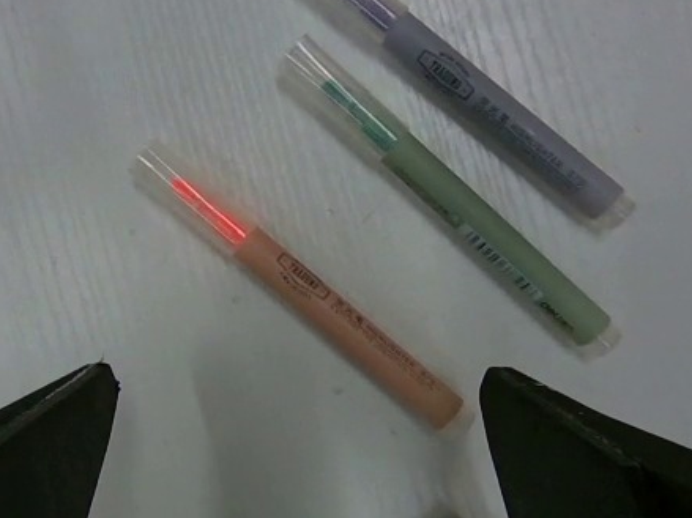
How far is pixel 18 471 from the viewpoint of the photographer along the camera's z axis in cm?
9.6

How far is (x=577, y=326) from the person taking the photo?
175mm

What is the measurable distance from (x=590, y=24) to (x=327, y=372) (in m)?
0.121

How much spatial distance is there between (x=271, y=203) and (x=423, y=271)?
0.155 ft

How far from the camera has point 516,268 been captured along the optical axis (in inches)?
6.87

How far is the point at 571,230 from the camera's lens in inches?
7.05

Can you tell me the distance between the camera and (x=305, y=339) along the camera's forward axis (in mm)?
179

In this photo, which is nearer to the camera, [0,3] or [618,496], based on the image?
[618,496]

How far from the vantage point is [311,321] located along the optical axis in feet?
0.582

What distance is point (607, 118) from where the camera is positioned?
7.05 inches

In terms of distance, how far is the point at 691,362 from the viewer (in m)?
0.180

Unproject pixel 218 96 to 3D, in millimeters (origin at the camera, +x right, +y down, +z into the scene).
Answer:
(-37, -46, 178)

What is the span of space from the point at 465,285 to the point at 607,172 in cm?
5.0

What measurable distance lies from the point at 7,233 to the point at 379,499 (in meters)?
0.135

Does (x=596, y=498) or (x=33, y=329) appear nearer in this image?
(x=596, y=498)

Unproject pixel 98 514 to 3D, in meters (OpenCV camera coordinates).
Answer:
(-0.075, 0.077, 0.178)

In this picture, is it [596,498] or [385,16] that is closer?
[596,498]

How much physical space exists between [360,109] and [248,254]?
0.051m

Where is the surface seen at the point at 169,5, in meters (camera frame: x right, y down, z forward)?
(-0.051, -0.073, 0.177)

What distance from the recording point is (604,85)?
0.587 ft
